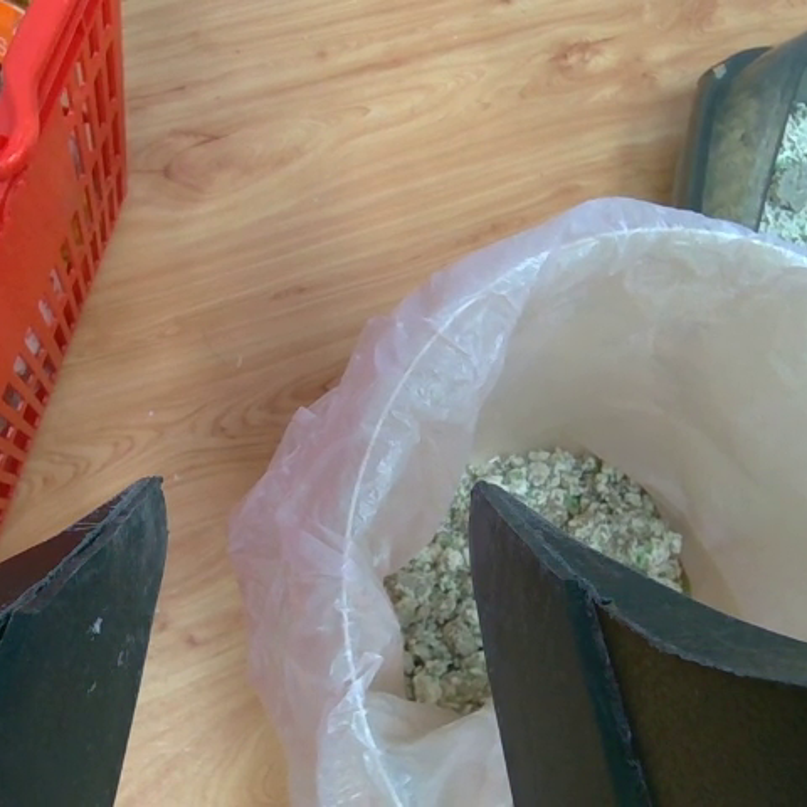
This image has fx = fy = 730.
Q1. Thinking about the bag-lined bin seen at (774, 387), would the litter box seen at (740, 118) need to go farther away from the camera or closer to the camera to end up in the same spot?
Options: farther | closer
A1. closer

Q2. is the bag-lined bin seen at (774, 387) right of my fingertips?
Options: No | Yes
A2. Yes

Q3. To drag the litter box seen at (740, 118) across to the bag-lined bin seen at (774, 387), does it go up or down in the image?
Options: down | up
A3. down

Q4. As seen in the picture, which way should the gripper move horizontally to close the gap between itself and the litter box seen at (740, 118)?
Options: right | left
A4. right

